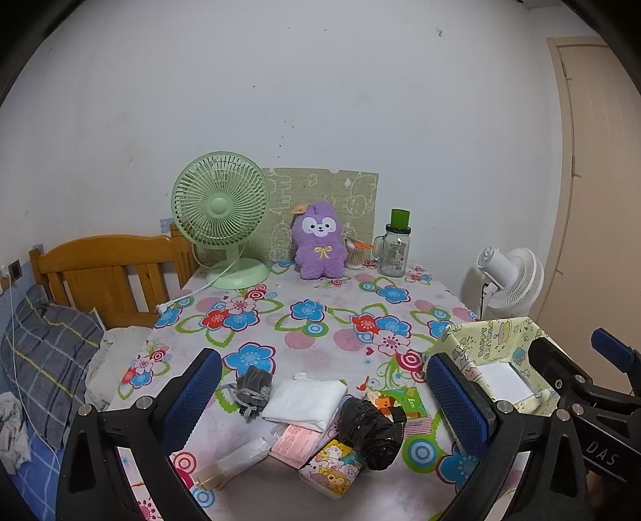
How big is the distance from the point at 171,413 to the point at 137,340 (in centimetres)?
59.6

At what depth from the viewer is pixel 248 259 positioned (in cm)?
70.8

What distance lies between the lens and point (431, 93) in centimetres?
58.8

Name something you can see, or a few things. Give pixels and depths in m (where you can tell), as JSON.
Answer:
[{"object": "pink packet", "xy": [297, 443], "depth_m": 0.222}, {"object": "cotton-swab cup", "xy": [355, 255], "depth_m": 0.710}, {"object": "clear-wrapped roll", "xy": [236, 461]}, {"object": "glass mug-jar", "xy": [395, 251]}, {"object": "green desk fan", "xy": [222, 217], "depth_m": 0.466}, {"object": "purple plush bunny", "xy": [319, 247], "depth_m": 0.637}]

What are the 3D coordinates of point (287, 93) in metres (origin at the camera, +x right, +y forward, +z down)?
(-0.103, 0.555, -0.537)

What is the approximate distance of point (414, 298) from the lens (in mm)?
575

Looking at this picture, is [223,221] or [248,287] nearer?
[223,221]

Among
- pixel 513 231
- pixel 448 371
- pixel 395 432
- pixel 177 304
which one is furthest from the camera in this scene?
pixel 513 231

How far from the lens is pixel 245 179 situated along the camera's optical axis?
0.46 meters

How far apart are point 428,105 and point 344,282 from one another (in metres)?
0.65

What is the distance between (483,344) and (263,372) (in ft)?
1.07

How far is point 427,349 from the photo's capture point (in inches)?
15.87

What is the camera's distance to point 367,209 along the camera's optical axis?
0.74 m

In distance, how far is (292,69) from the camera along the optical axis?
51.9 cm

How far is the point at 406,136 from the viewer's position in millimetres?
653

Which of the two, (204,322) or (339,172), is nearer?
(204,322)

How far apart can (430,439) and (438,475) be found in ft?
0.18

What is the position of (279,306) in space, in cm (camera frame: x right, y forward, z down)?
(-9.4, 52.2, 5.7)
